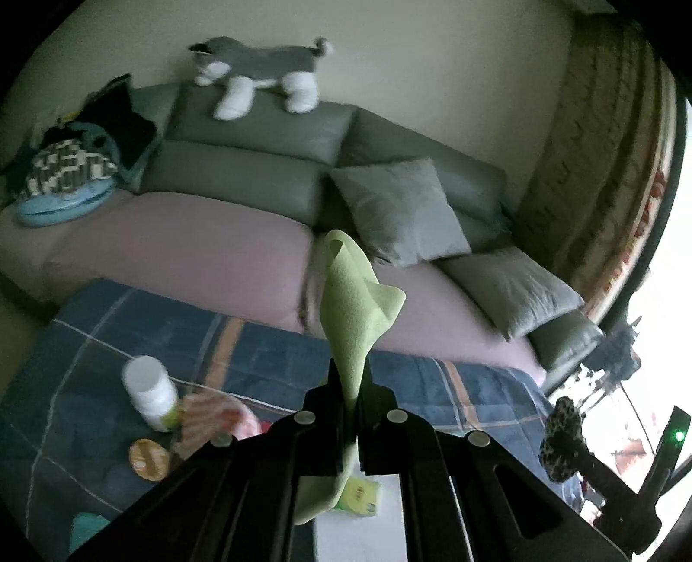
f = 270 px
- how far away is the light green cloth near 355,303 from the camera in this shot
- 10.2 cm
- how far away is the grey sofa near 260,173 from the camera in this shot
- 82.5 cm
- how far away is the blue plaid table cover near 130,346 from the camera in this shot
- 29.7 cm
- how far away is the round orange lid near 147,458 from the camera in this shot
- 19.1 cm
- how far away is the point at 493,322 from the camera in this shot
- 68.5 cm
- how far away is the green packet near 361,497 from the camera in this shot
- 23.7 cm
